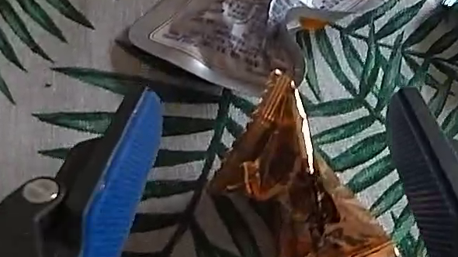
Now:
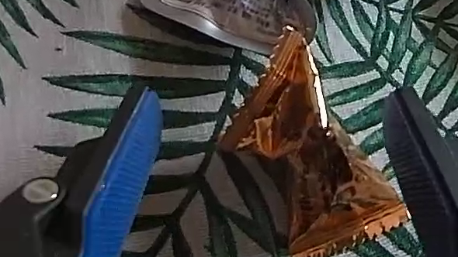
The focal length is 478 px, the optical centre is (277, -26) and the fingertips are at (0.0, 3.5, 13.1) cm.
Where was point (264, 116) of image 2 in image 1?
[252, 159]
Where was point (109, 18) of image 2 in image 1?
[98, 55]
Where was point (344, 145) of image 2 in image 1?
[331, 187]
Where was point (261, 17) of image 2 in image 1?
[249, 57]
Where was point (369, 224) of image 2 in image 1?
out of view
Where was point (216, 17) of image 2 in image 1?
[205, 56]
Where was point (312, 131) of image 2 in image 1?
[300, 174]
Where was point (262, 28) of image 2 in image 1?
[251, 68]
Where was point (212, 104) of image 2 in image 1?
[201, 142]
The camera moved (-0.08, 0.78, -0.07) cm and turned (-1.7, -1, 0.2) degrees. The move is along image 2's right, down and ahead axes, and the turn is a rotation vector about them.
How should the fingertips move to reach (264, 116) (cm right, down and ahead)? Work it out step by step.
Same point in image 1: (252, 159)
Lens distortion: too large to triangulate
Depth ≈ 11.7 cm
Right of the camera = (x - centre x) * depth / focal length = (264 - 277) * 11.7 / 478 = -0.3 cm
Down from the camera = (y - centre y) * depth / focal length = (116 - (-26)) * 11.7 / 478 = 3.5 cm
Offset = (right, down, depth) - fingertips = (-0.3, 3.5, 11.7) - (0.0, 3.5, 13.1) = (-0.3, 0.0, -1.4) cm
Would the fingertips close on that exact spot? yes
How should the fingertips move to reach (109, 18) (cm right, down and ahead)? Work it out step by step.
Same point in image 1: (98, 55)
Lens distortion: too large to triangulate
Depth ≈ 15.2 cm
Right of the camera ≈ -5.6 cm
Down from the camera ≈ 1.5 cm
Offset = (right, down, depth) - fingertips = (-5.6, 1.5, 15.2) - (0.0, 3.5, 13.1) = (-5.6, -2.0, 2.1) cm
Would the fingertips close on that exact spot? no
